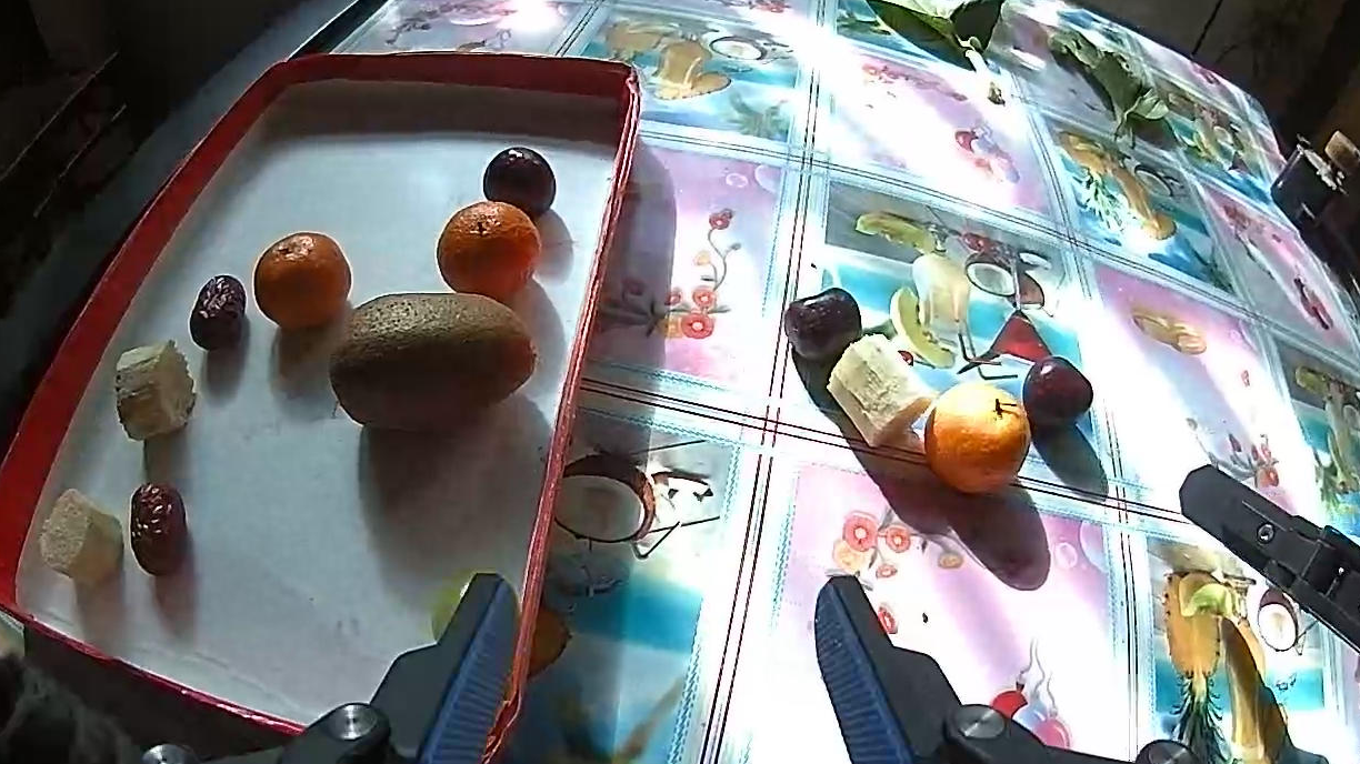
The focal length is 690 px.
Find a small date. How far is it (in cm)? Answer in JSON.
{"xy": [158, 511], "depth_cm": 16.6}
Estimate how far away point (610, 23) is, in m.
0.368
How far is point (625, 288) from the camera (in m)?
0.251
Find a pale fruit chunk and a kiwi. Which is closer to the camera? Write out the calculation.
Pale fruit chunk: at (873, 385), depth ≈ 20.8 cm
Kiwi: at (417, 360), depth ≈ 17.9 cm
Depths: 17.9 < 20.8
Answer: kiwi
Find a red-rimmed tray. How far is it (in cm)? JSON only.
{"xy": [330, 535], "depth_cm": 18.7}
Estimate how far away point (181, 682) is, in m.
0.156
